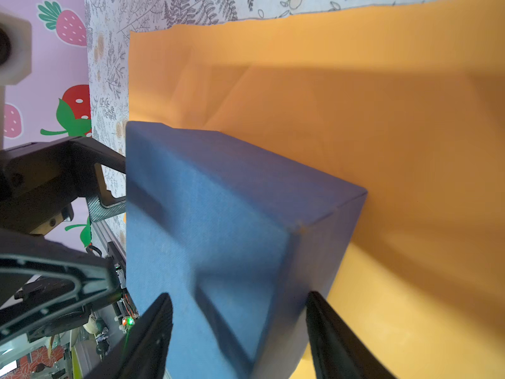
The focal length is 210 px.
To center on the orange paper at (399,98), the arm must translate right.
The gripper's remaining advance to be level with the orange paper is four centimetres.
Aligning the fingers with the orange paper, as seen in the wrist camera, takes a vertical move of eight centimetres up.
